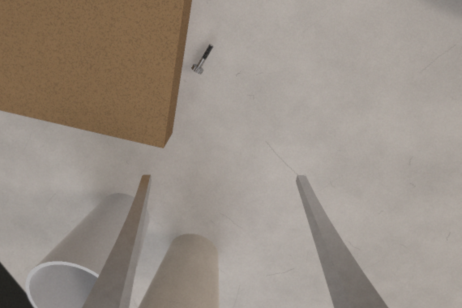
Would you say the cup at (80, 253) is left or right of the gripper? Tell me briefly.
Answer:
Going by the photo, left.
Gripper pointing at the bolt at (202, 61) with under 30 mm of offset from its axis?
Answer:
yes
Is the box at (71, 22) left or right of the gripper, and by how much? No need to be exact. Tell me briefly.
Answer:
Approximately 104 mm left.
